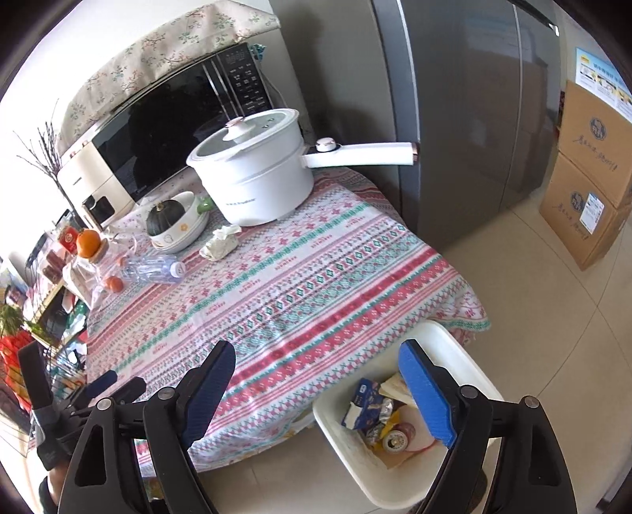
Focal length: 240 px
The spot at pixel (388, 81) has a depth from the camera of 0.323 m.
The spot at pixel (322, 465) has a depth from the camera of 0.449 m.
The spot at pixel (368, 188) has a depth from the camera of 0.613 m.
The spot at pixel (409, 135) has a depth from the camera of 0.378 m.
